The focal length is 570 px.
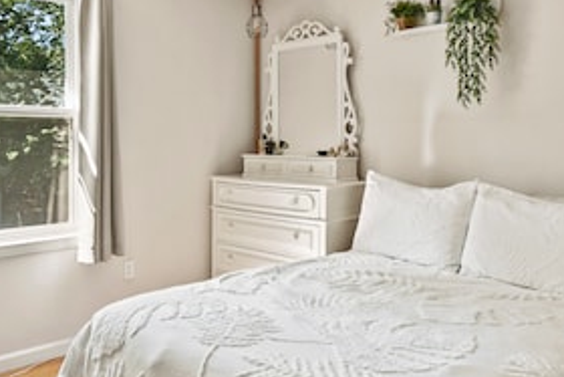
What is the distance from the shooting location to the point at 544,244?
8.25 ft

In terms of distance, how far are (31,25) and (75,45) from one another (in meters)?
0.28

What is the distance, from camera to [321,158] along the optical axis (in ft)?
12.2

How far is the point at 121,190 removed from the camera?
11.3ft

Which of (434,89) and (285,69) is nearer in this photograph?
(434,89)

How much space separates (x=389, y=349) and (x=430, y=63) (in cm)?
206

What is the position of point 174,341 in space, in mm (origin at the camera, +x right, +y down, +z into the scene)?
(-334, 460, 1789)

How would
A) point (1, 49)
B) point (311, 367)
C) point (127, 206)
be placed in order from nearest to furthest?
point (311, 367) < point (1, 49) < point (127, 206)

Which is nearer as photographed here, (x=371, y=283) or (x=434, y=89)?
(x=371, y=283)

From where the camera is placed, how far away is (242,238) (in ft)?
12.6

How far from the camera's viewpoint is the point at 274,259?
144 inches

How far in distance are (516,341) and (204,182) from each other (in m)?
2.57

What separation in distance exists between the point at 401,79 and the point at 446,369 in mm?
2221

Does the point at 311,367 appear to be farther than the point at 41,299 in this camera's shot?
No

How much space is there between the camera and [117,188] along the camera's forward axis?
3.35 m

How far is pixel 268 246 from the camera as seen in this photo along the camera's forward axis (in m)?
3.69

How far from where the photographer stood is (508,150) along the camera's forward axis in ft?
10.1

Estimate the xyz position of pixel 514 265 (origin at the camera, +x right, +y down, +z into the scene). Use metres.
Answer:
(0.99, 0.31, 2.56)

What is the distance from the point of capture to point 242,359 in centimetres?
166

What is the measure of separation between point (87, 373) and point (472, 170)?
224cm

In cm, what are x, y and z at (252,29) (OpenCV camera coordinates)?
(-17, -93, 323)

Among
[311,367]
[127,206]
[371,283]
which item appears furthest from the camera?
[127,206]

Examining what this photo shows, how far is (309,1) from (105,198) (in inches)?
76.7
